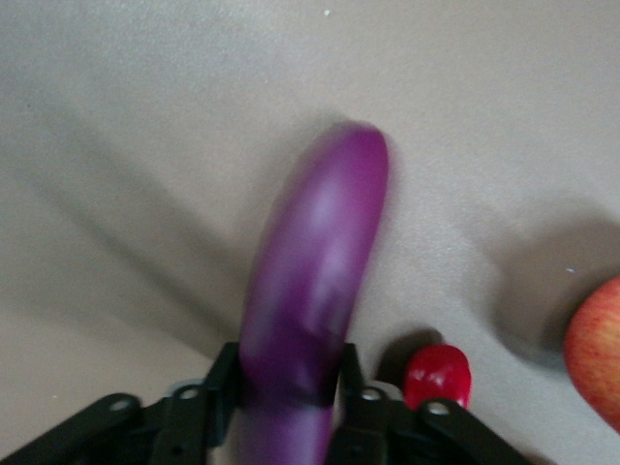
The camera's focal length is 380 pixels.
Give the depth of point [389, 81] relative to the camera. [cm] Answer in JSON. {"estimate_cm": 14.2}
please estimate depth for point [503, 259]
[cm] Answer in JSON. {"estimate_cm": 15.9}
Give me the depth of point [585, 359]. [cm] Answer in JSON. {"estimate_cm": 13.2}
